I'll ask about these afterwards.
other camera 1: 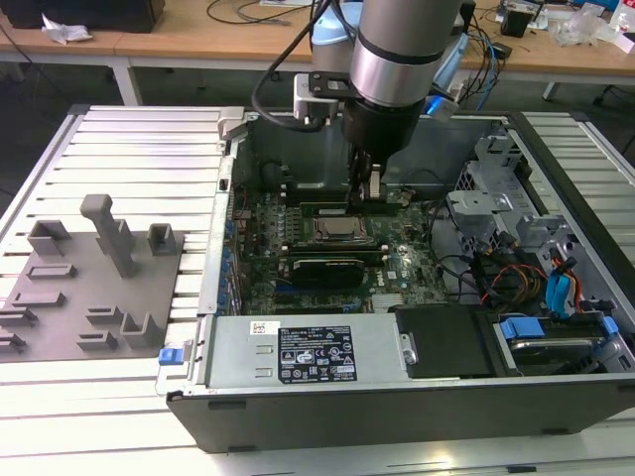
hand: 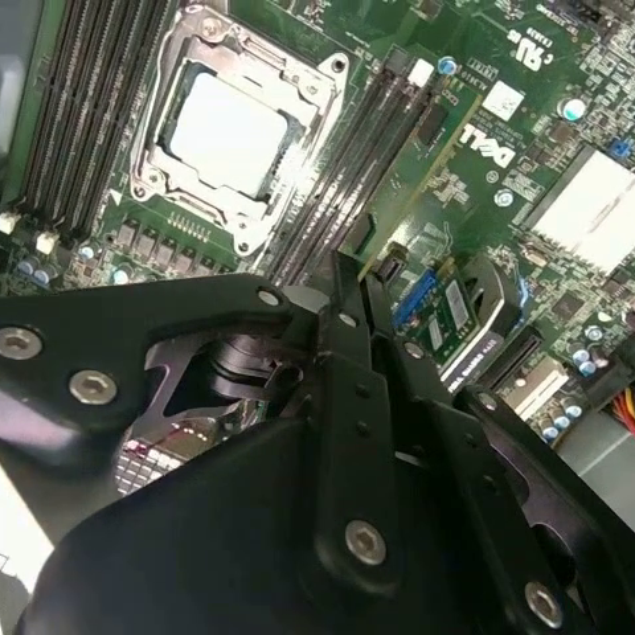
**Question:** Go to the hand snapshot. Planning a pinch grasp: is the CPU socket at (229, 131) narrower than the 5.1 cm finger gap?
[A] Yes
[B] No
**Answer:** [B] No

